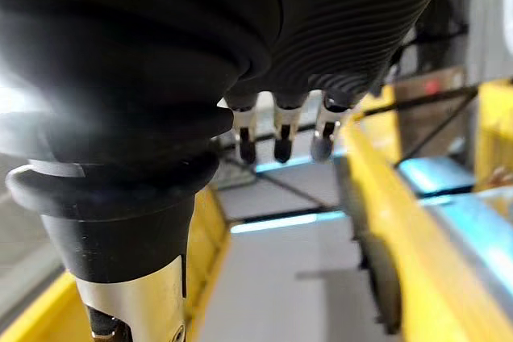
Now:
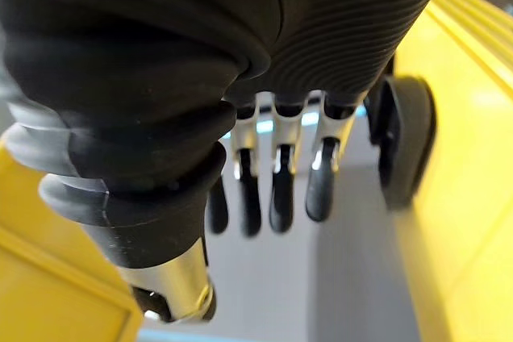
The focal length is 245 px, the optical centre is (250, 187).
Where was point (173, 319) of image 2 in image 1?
on the gripper
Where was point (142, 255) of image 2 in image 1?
on the gripper
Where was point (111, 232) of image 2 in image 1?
on the gripper
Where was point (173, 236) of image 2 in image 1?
on the gripper
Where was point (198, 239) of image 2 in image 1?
on the gripper
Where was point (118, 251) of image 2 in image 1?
on the gripper
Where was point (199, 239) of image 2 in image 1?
on the gripper
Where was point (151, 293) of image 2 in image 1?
on the gripper
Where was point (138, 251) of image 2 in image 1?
on the gripper
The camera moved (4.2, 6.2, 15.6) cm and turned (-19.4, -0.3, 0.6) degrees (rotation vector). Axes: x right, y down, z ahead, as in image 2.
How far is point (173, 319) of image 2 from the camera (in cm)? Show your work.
In image 1: it moves with the camera, so can't triangulate
Estimated depth ≈ 9.7 cm
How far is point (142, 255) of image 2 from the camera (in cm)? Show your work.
In image 1: it moves with the camera, so can't triangulate
Estimated depth ≈ 7.2 cm
